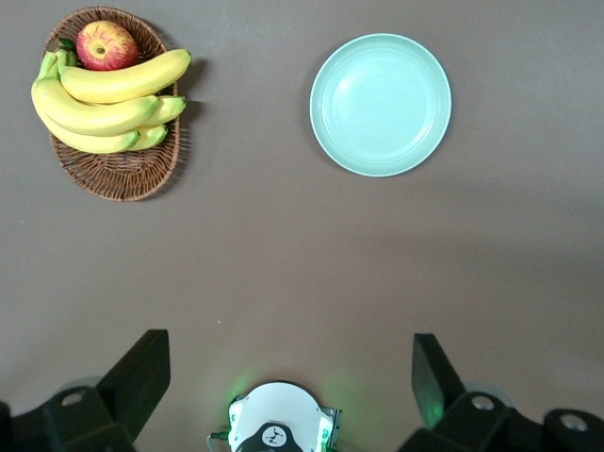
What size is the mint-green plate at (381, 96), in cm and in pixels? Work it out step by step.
Real span ≈ 19.8 cm
Edge pixels: (329, 156), (431, 54)
Apparent span = √((431 - 329)² + (156 - 54)²) = 144 px
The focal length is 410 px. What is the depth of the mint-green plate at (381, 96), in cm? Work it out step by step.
Depth = focal length · real span / apparent span = 410 · 19.8 / 144 = 56.4 cm
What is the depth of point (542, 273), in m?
0.650
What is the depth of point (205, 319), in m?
0.713
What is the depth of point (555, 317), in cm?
66.6
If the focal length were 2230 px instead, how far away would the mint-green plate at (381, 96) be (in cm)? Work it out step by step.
Depth = focal length · real span / apparent span = 2230 · 19.8 / 144 = 306.6 cm
